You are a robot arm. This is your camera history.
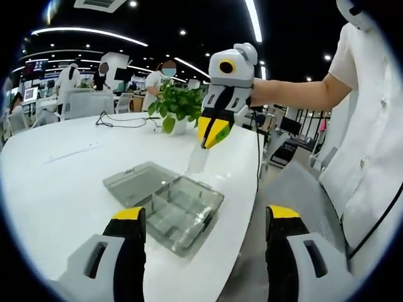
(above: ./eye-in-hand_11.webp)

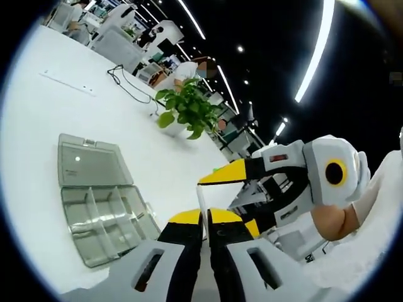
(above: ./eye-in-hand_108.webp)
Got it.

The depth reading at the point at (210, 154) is 120.7 cm.
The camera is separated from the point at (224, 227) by 7.3 cm.
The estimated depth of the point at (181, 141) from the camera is 80.6 cm.
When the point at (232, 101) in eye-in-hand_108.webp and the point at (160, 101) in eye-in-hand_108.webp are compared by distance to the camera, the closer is the point at (160, 101) in eye-in-hand_108.webp.
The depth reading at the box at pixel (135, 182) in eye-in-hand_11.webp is 27.6 cm.
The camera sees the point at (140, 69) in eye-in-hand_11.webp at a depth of 452.6 cm.
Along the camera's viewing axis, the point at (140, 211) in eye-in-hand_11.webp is 9.3 cm out.
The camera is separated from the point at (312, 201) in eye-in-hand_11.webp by 17.8 cm.
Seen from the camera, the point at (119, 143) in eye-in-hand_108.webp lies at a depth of 33.5 cm.
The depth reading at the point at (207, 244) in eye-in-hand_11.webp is 20.1 cm.
